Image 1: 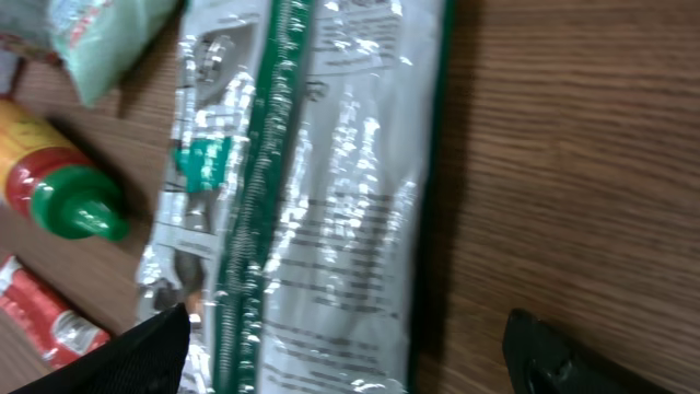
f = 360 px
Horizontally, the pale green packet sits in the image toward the left.
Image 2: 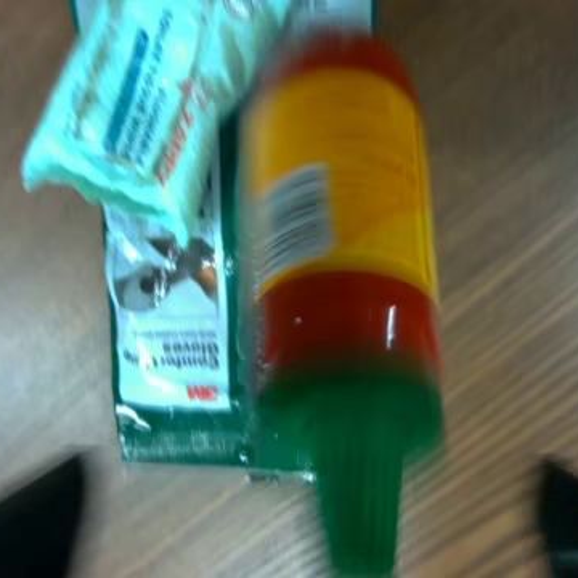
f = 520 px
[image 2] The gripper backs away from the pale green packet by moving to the right.
